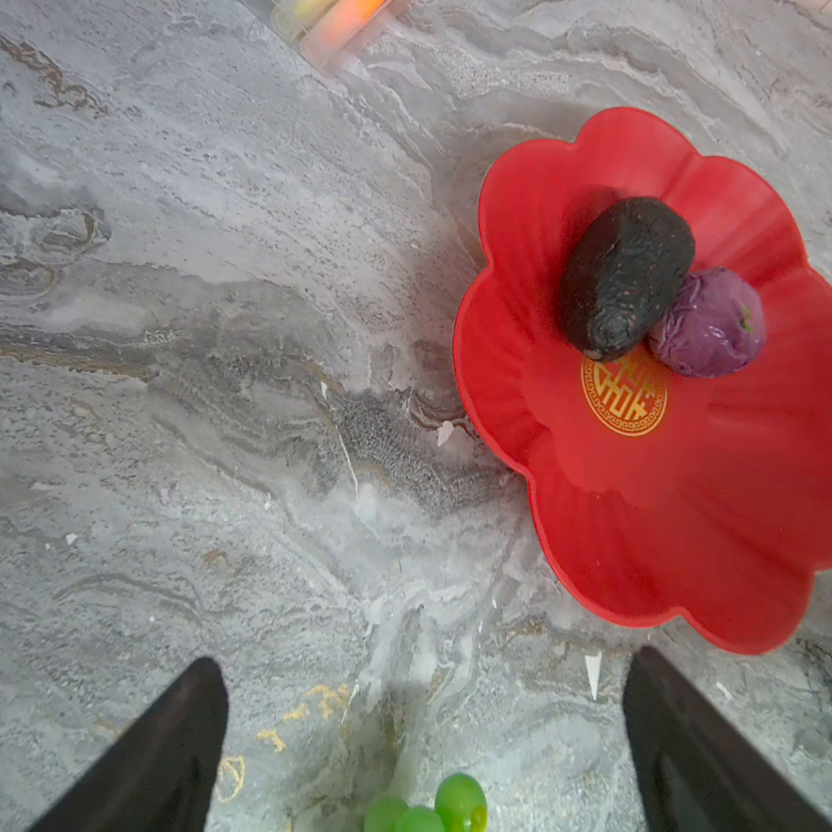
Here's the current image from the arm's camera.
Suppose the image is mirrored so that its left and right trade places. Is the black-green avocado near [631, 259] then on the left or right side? Left.
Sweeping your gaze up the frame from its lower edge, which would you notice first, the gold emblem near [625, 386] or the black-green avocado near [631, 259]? The gold emblem.
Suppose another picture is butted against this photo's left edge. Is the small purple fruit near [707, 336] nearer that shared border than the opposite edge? No.
